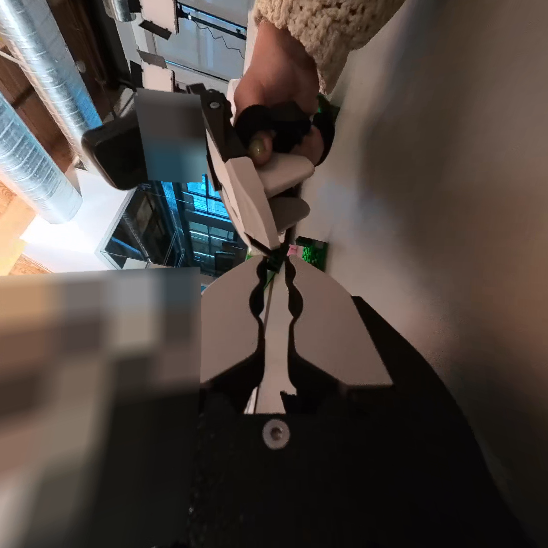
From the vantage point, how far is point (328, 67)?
0.182 m

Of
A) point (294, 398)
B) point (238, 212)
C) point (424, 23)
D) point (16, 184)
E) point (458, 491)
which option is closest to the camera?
point (458, 491)

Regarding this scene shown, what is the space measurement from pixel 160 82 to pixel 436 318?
2.256 meters

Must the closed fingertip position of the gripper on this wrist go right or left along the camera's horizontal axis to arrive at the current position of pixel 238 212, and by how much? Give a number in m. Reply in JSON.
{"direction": "left", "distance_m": 0.022}

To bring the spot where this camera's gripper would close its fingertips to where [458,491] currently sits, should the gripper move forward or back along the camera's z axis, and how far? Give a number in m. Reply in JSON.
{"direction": "back", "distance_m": 0.102}

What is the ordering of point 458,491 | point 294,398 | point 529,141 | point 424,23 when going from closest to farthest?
point 458,491 < point 529,141 < point 424,23 < point 294,398

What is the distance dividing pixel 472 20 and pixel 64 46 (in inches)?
130.59

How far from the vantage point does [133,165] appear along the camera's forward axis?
0.603 ft

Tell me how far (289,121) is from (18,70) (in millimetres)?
4000

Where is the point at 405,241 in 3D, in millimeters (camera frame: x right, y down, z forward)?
(75, -18, 131)

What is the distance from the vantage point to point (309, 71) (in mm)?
185

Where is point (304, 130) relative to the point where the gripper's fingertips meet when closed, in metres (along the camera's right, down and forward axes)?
(0.020, -0.088, 0.012)

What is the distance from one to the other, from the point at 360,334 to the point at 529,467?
53 mm

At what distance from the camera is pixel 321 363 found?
0.224ft

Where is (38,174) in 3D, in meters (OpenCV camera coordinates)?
(-2.188, -0.924, 2.135)

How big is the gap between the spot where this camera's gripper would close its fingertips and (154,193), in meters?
5.433

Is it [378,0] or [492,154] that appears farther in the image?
[378,0]

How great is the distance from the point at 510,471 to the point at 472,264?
6.6cm

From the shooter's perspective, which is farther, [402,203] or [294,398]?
[294,398]

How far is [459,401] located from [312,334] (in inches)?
2.37

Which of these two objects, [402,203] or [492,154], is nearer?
[492,154]

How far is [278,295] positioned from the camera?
460 mm

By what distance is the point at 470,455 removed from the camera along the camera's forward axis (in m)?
0.050

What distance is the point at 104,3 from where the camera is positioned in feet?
8.397

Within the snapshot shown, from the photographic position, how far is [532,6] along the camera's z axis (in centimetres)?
8.9

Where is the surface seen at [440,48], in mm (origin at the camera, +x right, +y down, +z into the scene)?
(100, -135, 138)

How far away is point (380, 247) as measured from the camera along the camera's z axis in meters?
0.154
